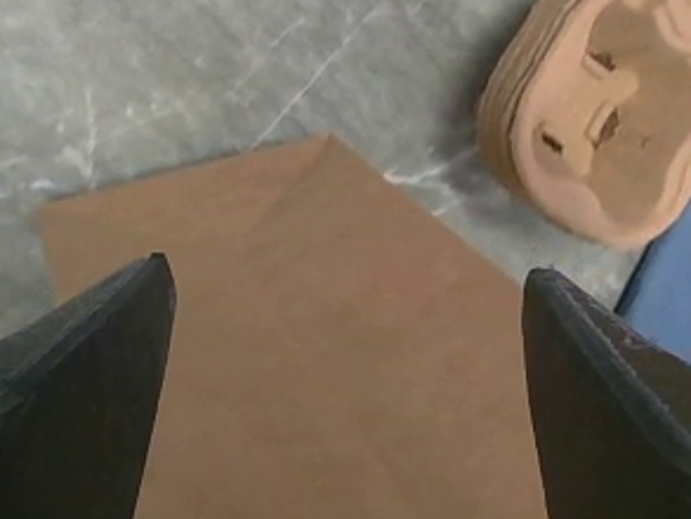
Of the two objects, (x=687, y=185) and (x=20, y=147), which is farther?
(x=687, y=185)

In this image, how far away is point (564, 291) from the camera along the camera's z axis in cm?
12.9

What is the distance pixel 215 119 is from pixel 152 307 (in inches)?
9.85

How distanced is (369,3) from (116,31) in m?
0.107

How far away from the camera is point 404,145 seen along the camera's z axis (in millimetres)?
419

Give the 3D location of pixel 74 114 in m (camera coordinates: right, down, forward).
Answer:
(-0.106, -0.057, 0.360)

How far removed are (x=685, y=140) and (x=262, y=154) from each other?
0.609 ft

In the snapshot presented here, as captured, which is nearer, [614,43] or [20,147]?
[20,147]

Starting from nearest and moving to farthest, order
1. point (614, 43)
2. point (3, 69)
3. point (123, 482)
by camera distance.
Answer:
point (123, 482) → point (3, 69) → point (614, 43)

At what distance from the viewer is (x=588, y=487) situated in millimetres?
107

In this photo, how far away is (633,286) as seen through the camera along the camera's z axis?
1.610 ft

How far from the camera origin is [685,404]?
89mm

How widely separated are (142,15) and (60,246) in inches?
3.73

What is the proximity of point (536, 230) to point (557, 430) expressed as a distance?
0.347 meters

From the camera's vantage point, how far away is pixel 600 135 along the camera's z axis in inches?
16.70

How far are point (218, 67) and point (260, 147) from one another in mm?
39

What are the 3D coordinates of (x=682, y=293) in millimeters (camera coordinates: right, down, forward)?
(183, 18, 498)

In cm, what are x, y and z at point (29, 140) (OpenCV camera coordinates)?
(-12.2, -4.6, 35.7)

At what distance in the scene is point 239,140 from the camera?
38.8 centimetres

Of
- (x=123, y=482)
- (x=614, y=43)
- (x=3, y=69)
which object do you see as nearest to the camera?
(x=123, y=482)

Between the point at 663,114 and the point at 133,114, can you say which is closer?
the point at 133,114

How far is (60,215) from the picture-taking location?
35.9 centimetres

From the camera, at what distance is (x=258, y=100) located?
38.7cm
